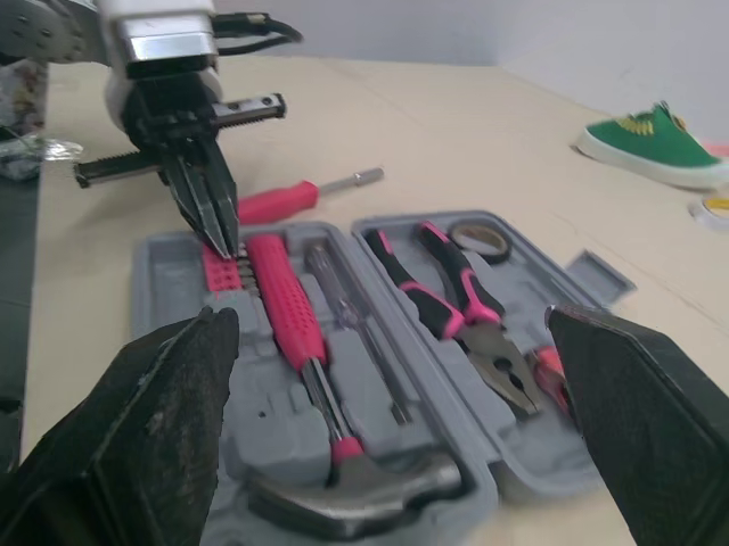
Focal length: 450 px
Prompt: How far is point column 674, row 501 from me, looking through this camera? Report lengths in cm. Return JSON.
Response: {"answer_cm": 6.1}

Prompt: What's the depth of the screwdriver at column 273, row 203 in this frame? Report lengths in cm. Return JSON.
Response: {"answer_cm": 30.3}

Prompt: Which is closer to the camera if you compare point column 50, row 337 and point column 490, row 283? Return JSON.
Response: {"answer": "point column 50, row 337"}

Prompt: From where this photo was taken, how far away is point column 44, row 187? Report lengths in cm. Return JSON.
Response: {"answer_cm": 32.2}

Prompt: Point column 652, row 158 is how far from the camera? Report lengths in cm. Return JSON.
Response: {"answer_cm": 54.2}

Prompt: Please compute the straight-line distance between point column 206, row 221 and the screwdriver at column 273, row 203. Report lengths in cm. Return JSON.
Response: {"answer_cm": 6.4}

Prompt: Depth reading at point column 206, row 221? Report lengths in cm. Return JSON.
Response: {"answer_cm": 24.8}

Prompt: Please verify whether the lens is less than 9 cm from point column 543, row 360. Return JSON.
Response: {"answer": false}

